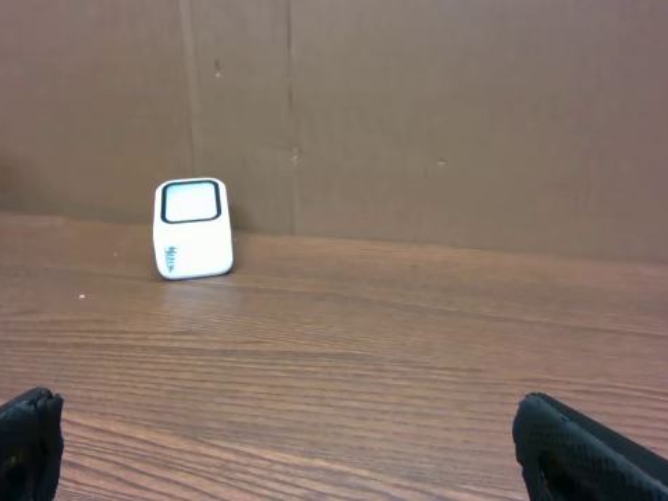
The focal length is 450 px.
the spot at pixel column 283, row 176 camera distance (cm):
62.5
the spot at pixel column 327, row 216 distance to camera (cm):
63.8
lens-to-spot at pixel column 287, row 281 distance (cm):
52.7
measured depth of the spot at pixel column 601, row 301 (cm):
50.3
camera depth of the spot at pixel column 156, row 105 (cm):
61.5
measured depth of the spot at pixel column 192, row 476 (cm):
28.9
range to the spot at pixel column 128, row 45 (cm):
58.8
